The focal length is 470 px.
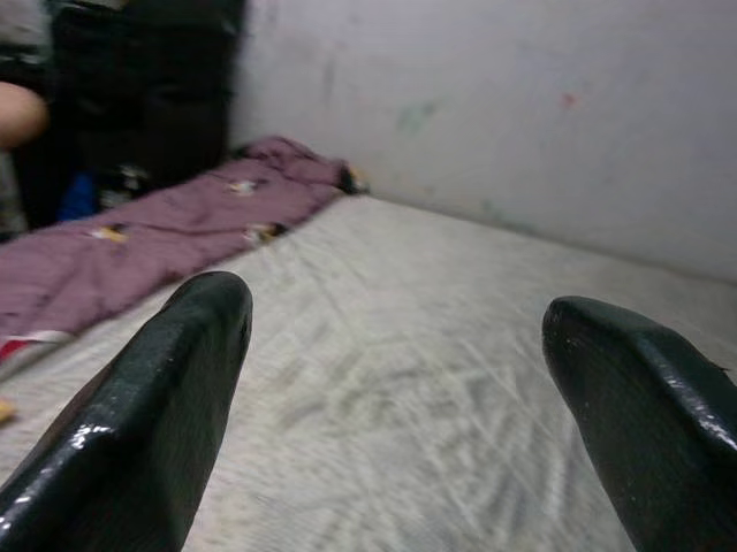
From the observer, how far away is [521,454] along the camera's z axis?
0.616 meters

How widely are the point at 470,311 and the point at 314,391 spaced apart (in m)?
0.395

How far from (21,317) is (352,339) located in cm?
51.3

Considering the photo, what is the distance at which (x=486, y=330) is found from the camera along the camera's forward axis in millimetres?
881

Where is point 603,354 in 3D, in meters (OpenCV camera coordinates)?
(0.039, 0.014, 0.078)

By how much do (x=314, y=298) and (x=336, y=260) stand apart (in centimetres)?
18.6

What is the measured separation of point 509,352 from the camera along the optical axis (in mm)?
825

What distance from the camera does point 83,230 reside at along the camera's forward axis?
1.033 m

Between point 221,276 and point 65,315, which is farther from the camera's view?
point 65,315

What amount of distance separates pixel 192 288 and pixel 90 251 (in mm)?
1013

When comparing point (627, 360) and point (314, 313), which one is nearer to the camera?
point (627, 360)

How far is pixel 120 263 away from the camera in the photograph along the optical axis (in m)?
0.895

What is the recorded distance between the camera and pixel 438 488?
55.3 centimetres

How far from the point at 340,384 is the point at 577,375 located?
0.634 m

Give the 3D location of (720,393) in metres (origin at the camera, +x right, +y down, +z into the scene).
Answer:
(0.046, 0.016, 0.061)

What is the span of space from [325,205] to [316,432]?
877 mm

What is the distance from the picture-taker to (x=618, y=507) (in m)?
0.076

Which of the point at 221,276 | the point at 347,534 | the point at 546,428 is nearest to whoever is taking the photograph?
the point at 221,276

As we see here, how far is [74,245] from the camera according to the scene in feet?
3.178

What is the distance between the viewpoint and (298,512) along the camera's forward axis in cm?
50.5

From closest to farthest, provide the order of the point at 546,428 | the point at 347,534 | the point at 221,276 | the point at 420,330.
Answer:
the point at 221,276, the point at 347,534, the point at 546,428, the point at 420,330

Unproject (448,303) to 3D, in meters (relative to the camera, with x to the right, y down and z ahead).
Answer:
(0.158, 0.062, 0.958)

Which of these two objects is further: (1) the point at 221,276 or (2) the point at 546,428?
(2) the point at 546,428
